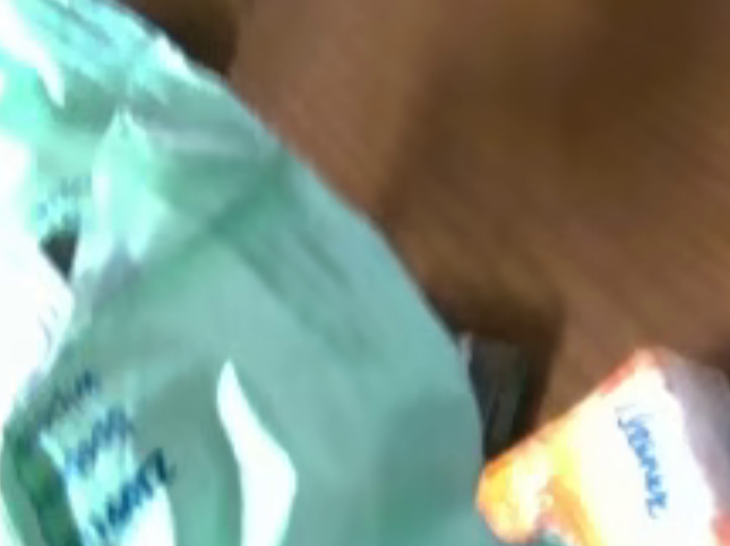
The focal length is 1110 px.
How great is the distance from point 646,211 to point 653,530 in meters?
0.096

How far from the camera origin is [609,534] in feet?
0.827

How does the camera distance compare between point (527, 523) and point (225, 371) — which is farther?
point (527, 523)

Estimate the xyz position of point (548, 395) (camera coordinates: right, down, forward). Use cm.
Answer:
(4.7, 3.2, 31.8)

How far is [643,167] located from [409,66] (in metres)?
0.127

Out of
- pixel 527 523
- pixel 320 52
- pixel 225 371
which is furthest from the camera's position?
pixel 320 52

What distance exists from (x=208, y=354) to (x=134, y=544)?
0.046 feet

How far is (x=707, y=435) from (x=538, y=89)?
139mm

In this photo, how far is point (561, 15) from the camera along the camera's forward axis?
1.171ft

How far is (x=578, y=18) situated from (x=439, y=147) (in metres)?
0.065

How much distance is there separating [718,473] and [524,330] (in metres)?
0.094

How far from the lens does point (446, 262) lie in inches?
14.47

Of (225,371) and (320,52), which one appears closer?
(225,371)

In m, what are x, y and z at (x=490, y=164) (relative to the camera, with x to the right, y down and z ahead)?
(0.038, -0.035, 0.365)

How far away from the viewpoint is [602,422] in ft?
0.868

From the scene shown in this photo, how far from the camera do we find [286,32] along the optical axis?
1.650 feet

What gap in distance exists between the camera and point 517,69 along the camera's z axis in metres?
0.368

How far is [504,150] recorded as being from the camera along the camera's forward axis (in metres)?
0.360

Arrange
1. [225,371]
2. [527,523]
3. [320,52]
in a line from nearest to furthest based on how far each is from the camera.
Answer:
[225,371], [527,523], [320,52]

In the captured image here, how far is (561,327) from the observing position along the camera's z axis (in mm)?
320

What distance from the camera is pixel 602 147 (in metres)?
0.328

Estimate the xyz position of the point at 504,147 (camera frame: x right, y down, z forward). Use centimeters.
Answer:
(4.2, -4.0, 36.1)
